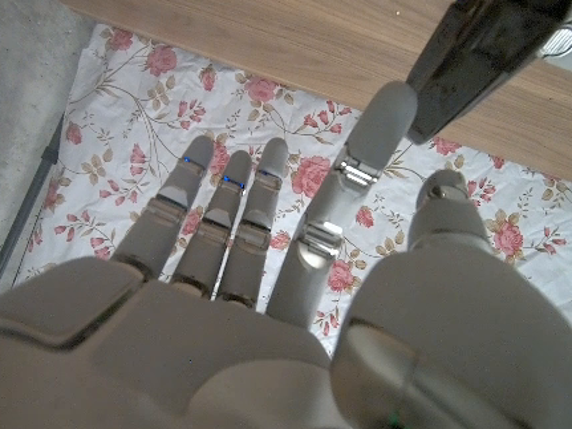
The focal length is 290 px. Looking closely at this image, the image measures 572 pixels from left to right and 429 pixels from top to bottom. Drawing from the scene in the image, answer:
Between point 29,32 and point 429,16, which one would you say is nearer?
point 429,16

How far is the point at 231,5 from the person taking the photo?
17.30 inches

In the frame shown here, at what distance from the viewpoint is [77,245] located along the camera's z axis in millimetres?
514

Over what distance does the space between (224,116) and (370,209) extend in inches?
12.97

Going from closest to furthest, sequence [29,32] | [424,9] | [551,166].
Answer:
[424,9] < [29,32] < [551,166]

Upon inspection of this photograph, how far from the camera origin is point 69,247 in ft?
1.676

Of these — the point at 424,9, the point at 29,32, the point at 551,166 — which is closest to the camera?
the point at 424,9

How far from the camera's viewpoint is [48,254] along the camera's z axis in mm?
504

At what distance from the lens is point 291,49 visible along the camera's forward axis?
48.7 cm

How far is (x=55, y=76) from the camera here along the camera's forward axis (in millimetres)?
572

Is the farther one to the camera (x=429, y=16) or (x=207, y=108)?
(x=207, y=108)

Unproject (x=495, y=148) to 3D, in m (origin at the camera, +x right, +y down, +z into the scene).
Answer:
(0.377, -0.109, 0.578)

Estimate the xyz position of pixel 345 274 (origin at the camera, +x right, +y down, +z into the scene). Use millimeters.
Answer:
(110, 106, 564)

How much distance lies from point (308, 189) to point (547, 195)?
45.4 centimetres

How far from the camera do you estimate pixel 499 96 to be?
0.460m

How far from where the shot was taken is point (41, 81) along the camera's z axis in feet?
1.788

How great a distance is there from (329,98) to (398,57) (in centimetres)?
15.8

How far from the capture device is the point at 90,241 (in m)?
0.520

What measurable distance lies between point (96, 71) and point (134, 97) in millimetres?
86

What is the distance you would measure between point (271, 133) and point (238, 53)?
13.9cm

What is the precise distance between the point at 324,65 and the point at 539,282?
1.768ft

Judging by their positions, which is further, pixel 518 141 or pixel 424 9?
pixel 518 141

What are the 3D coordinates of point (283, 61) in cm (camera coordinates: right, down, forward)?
(-0.7, -23.8, 51.8)
